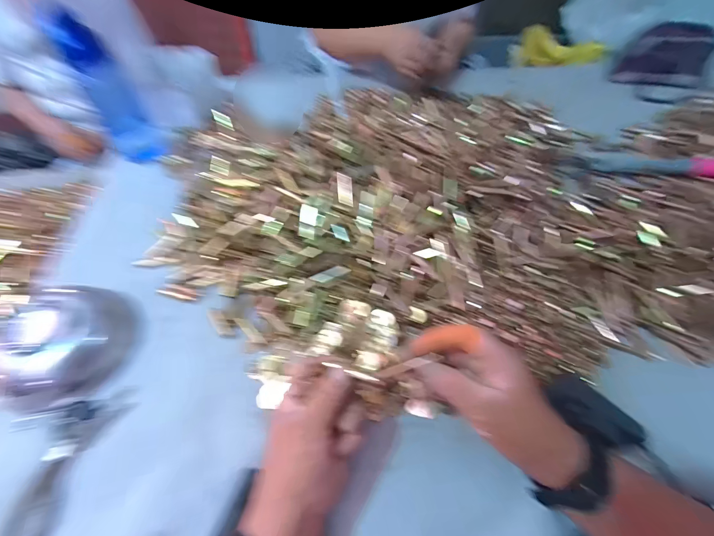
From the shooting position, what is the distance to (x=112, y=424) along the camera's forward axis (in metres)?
0.31

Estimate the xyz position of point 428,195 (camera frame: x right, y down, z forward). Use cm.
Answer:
(9.4, -9.5, 40.6)

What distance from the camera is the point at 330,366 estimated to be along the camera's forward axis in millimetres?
270

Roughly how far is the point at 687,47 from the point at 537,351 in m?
0.70

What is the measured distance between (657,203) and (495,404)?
0.43 m

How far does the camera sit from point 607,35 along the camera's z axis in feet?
3.72

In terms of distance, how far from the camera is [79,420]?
1.013 ft

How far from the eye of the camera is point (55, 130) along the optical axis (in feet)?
2.97

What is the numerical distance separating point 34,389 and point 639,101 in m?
1.06

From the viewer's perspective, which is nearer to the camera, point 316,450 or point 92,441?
point 316,450

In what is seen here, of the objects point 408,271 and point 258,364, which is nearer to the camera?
point 258,364

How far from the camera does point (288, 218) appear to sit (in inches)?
16.13

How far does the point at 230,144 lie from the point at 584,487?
653mm

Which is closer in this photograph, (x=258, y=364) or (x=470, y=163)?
(x=258, y=364)

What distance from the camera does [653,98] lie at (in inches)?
23.67

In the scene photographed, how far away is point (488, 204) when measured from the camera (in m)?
0.41

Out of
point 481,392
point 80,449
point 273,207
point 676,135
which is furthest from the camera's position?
point 676,135

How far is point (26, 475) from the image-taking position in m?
0.28

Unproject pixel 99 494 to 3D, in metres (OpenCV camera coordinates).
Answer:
(-0.231, 0.203, 0.278)

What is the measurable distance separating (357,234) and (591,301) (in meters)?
0.30

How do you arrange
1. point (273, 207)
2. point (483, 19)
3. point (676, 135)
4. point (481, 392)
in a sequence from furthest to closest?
point (483, 19) → point (676, 135) → point (273, 207) → point (481, 392)

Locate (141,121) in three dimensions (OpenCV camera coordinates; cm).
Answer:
(-38.6, -26.2, 55.3)

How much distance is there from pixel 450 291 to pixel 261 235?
245 millimetres
